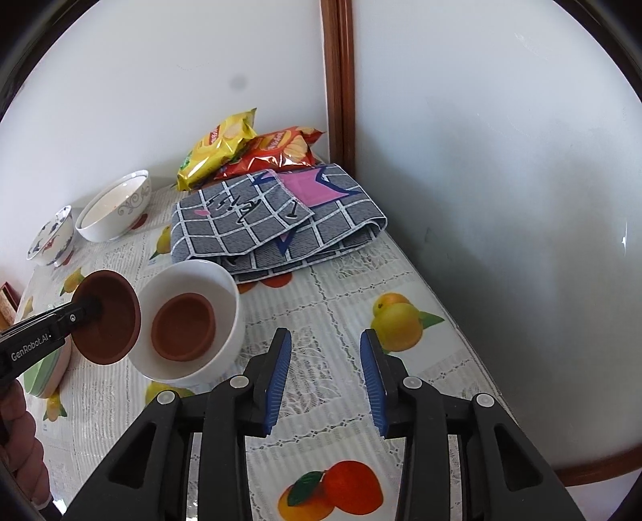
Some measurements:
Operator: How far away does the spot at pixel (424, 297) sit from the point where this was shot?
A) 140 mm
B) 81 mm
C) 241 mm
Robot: C) 241 mm
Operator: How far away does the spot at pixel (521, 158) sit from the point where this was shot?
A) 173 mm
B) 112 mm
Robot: A) 173 mm
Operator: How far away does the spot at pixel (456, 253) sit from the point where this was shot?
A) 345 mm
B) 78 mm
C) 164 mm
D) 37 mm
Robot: A) 345 mm
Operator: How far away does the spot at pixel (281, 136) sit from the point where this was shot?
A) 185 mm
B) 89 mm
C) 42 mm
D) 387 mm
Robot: D) 387 mm
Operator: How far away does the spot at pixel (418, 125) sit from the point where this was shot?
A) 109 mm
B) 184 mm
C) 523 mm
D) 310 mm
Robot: D) 310 mm
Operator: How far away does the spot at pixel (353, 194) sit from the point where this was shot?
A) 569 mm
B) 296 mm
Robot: B) 296 mm
